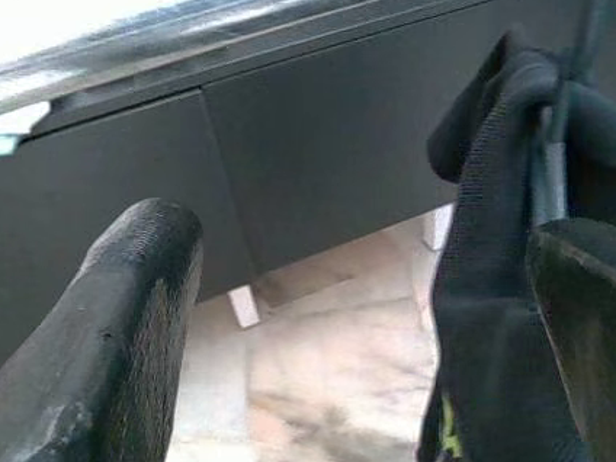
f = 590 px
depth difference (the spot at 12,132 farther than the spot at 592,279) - 0.488 m.
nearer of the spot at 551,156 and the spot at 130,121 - The spot at 551,156.
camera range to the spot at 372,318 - 1.108 m.
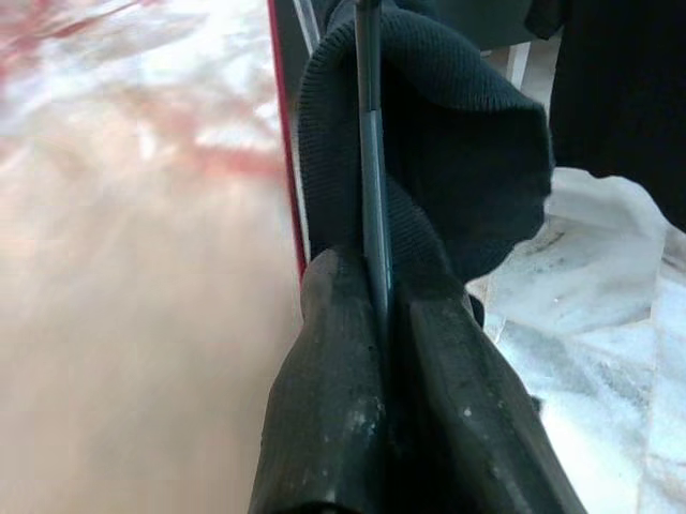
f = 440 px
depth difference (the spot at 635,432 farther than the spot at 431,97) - 0.627 m.
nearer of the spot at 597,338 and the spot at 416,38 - The spot at 416,38.
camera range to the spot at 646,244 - 0.935 m.
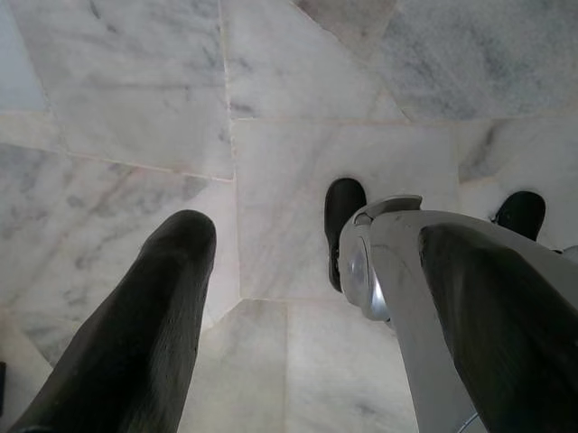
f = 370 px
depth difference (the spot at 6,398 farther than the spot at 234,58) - 0.126 m.
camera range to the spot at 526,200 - 0.596 m.
